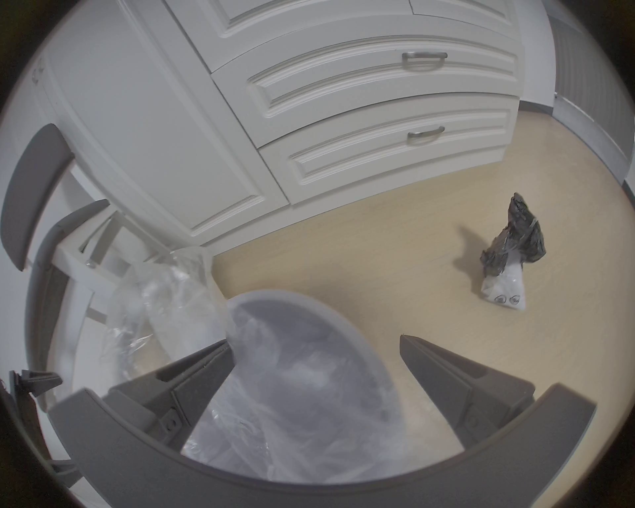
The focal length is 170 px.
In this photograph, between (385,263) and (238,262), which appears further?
(238,262)

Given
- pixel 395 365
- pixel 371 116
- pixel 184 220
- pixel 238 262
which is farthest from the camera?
pixel 238 262

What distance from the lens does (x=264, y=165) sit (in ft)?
1.201

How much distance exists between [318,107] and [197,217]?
1.439 feet

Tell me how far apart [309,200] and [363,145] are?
8.15 inches

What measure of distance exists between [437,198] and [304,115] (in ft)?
1.338

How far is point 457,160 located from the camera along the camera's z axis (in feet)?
1.320

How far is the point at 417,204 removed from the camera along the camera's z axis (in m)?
0.431

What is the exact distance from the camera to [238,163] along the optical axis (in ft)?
1.140

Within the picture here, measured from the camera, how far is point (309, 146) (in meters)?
0.346

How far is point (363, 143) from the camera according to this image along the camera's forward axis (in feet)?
1.152

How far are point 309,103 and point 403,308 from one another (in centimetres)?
44.7

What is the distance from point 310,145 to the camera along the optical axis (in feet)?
1.127

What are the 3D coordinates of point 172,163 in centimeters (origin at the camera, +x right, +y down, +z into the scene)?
(-34.4, -21.5, 30.1)

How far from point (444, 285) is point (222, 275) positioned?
638 mm

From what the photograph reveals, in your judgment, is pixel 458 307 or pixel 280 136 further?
pixel 280 136

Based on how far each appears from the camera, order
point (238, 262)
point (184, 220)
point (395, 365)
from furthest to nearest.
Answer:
point (238, 262) → point (184, 220) → point (395, 365)

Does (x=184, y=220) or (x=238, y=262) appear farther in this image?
(x=238, y=262)

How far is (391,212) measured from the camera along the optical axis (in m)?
0.448

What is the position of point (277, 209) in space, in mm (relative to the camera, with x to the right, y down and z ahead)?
(-116, -132, 490)

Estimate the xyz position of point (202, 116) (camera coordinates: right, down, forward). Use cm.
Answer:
(-22.9, -27.4, 24.2)

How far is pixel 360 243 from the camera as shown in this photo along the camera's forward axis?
43.1 cm

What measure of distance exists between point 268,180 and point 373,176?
281mm
